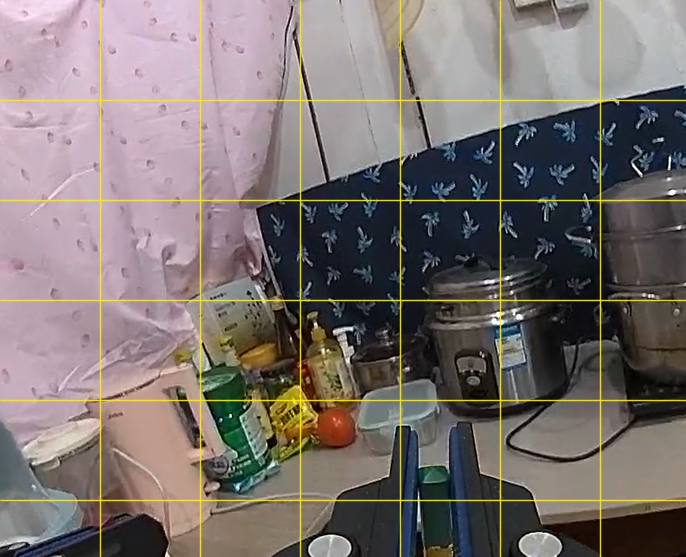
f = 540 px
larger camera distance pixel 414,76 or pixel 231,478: pixel 414,76
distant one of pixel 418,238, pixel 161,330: pixel 418,238
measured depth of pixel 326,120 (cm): 139
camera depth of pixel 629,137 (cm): 98
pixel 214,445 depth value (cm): 79
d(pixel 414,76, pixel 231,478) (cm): 100
